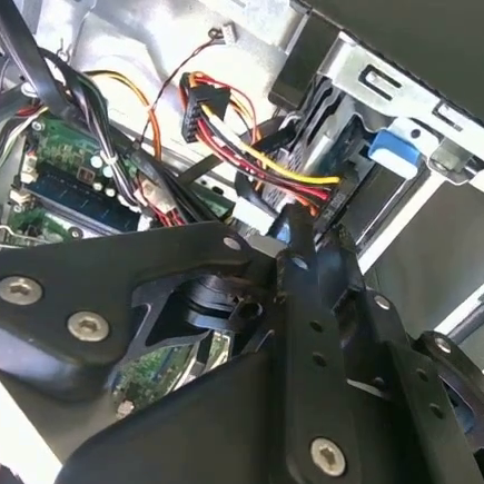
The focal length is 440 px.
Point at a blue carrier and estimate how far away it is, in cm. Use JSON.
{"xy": [396, 150], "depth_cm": 14.2}
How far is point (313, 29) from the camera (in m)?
0.115
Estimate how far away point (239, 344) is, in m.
0.111
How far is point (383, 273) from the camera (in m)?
0.293
